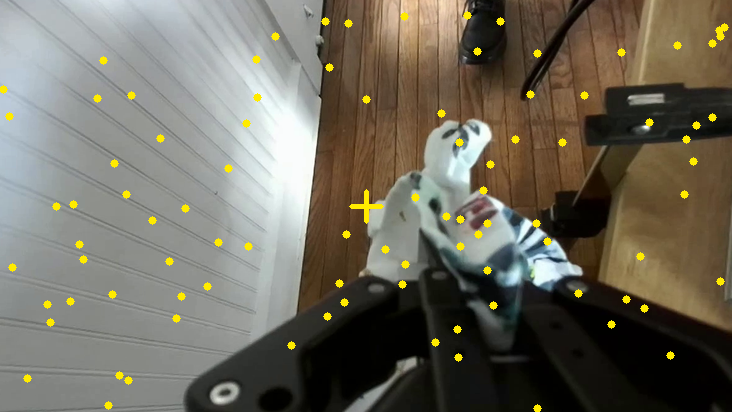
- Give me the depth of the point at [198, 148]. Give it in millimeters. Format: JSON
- {"answer_mm": 762}
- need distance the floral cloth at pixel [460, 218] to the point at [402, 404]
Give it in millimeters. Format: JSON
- {"answer_mm": 68}
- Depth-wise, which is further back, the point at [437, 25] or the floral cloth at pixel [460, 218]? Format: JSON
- {"answer": "point at [437, 25]"}
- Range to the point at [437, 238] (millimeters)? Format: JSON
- {"answer_mm": 135}
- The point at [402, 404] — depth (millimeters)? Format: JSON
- {"answer_mm": 84}
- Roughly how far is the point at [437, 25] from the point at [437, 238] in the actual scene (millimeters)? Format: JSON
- {"answer_mm": 1334}
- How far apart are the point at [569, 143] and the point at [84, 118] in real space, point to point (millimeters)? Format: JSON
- {"answer_mm": 1009}
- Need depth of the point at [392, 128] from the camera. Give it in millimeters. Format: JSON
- {"answer_mm": 1256}
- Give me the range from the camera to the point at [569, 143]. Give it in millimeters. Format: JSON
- {"answer_mm": 1109}
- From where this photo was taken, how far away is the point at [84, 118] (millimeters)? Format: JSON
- {"answer_mm": 543}
